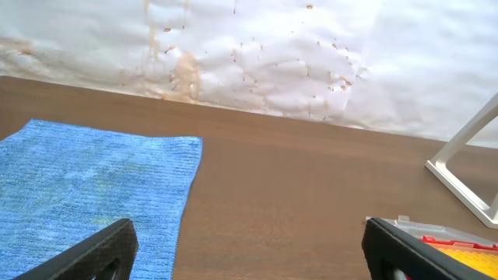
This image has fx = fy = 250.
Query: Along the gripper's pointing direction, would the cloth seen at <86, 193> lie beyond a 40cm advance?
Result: no
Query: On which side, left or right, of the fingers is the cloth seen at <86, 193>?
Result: With respect to the fingers, the cloth seen at <86, 193> is located on the left.
